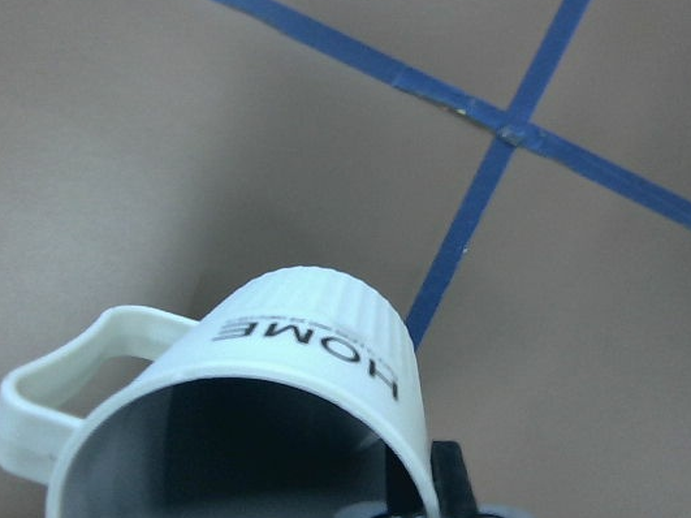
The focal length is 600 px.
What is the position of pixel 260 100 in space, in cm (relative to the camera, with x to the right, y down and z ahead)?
(-3.1, -5.8, 22.3)

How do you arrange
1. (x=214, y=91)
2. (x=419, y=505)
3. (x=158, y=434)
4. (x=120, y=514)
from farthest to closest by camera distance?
(x=214, y=91), (x=158, y=434), (x=120, y=514), (x=419, y=505)

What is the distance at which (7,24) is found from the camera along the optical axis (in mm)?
219

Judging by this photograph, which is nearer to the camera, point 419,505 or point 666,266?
point 419,505

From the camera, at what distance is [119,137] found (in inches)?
8.83

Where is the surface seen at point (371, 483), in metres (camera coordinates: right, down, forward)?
(0.009, 0.074, 0.197)

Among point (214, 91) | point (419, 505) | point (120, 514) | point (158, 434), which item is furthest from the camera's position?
point (214, 91)

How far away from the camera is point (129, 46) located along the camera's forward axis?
0.723 ft

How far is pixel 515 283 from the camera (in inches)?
9.14

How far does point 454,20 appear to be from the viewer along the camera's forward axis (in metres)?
0.22

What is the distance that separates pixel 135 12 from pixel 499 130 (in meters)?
0.14

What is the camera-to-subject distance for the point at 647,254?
23.2 cm

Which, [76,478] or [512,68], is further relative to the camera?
[512,68]

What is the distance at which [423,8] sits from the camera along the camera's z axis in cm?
22.0

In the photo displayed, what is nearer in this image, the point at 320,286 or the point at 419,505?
the point at 419,505

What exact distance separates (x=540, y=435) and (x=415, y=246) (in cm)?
9.3

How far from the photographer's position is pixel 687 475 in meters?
0.24

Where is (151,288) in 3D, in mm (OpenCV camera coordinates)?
(-73, 11, 231)

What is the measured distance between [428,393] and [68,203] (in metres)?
0.15

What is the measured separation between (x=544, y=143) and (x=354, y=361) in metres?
0.14

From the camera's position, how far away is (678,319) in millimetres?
235

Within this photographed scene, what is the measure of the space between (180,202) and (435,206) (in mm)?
96

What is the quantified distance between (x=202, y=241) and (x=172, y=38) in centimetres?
7.4
